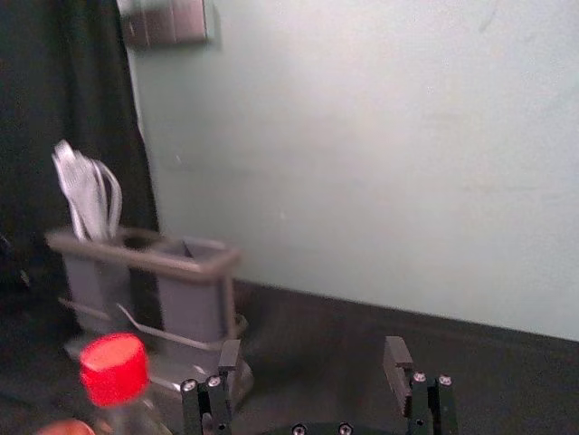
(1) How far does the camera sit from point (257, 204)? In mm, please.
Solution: 931 mm
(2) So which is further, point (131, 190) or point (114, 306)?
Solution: point (131, 190)
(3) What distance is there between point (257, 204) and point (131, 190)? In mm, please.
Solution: 379 mm
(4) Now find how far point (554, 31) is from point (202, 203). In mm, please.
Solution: 850 mm
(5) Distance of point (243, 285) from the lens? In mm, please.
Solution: 626 mm
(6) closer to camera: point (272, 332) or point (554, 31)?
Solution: point (272, 332)
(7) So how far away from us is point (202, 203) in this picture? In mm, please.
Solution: 1001 mm
